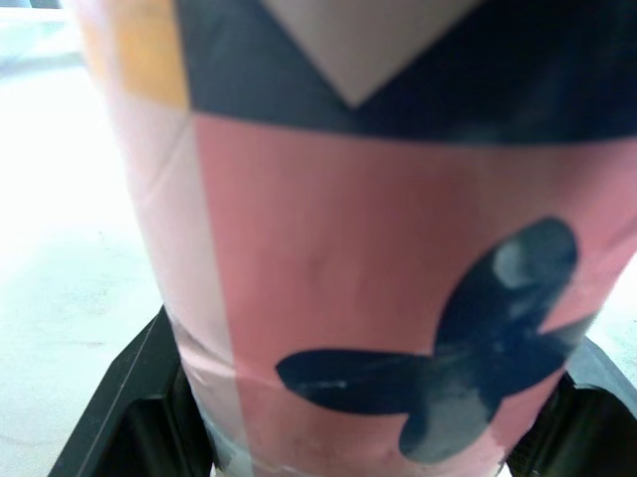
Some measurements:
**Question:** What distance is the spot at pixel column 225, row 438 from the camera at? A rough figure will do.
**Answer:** The depth is 6 cm.

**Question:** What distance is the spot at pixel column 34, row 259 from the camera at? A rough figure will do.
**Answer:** The depth is 15 cm.

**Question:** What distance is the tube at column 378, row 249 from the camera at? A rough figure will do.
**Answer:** The depth is 4 cm.

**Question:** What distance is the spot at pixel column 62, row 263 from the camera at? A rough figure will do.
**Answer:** The depth is 15 cm.

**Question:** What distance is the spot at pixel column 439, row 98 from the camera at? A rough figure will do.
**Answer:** The depth is 4 cm.

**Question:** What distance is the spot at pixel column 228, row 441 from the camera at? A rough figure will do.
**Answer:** The depth is 6 cm.

